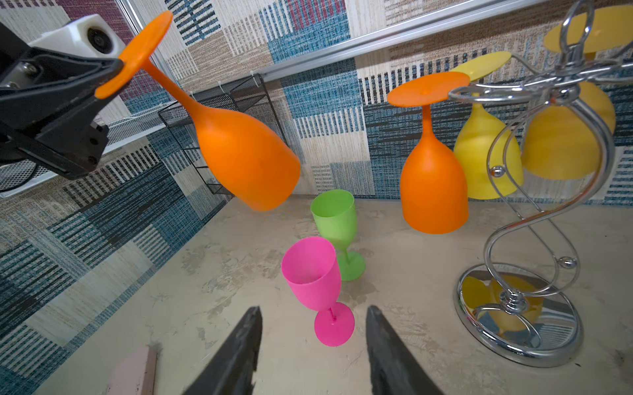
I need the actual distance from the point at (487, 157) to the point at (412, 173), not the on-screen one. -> 3.7 inches
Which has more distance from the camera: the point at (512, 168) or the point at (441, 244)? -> The point at (441, 244)
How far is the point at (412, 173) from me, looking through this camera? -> 11.0 inches
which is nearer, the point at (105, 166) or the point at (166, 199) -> The point at (105, 166)
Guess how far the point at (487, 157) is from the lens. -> 10.9 inches
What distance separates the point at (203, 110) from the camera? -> 7.8 inches
